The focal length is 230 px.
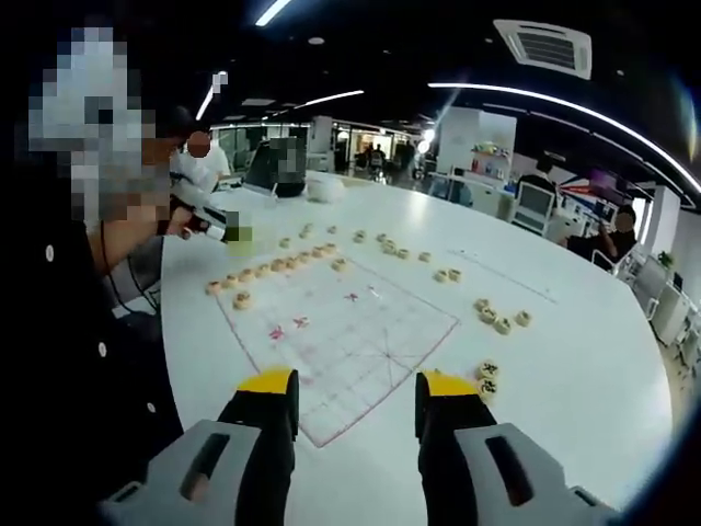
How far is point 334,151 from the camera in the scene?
5.401m

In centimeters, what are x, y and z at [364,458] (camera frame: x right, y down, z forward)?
(0.5, 15.5, 13.5)

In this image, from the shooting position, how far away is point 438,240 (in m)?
0.568

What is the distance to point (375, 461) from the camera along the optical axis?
13.3 centimetres

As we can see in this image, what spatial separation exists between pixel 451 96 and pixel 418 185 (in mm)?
2297

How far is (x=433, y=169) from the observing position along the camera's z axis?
4794 mm

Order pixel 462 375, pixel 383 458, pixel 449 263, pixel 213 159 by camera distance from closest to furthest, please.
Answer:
pixel 383 458 → pixel 462 375 → pixel 449 263 → pixel 213 159

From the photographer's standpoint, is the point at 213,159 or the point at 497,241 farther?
the point at 213,159

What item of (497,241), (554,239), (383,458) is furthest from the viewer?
(554,239)

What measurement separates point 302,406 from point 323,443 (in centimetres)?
4.2

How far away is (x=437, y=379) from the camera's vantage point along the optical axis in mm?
92

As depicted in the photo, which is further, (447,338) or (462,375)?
(447,338)

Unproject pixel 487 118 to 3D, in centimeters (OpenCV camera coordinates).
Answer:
(234.3, -261.1, 305.3)

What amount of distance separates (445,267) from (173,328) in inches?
18.58

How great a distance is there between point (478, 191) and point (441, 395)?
332.9 cm

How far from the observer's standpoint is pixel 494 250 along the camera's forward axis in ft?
1.791

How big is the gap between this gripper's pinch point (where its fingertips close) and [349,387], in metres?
0.098

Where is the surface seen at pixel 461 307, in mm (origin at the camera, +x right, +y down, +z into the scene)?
(159, 66, 325)

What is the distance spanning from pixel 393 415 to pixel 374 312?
14.9 cm

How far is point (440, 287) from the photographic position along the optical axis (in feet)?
1.211

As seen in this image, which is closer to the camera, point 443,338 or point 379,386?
point 379,386

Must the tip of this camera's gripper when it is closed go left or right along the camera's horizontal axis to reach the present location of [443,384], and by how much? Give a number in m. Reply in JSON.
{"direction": "right", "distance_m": 0.027}

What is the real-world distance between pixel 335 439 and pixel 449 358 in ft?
0.511

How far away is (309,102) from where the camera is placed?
15.225 feet

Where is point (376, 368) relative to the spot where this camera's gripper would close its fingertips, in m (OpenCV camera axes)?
(0.008, 0.054, 0.095)

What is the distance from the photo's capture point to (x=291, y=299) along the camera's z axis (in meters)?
0.313

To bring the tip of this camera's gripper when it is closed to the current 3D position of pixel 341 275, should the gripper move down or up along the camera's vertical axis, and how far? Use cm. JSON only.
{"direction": "up", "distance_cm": 3.6}
